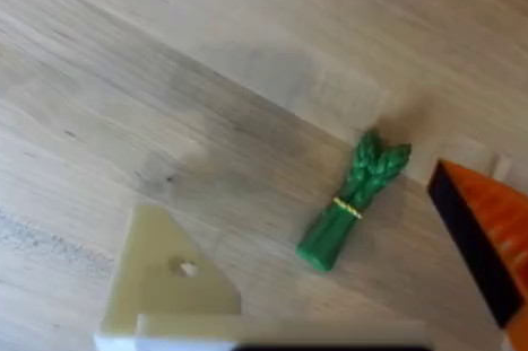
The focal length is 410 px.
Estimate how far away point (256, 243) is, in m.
0.287
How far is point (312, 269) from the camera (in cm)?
29.3
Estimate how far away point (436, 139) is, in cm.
30.4
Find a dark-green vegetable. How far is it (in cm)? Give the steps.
Location: (354, 200)
Endpoints: (314, 266), (387, 144)
Size in pixels = sqrt((387 - 314)**2 + (266 - 144)**2) = 142 px
Actual size ~ 10.2 cm
Depth = focal length * actual size / size in pixels = 410 * 10.2 / 142 = 29.5 cm
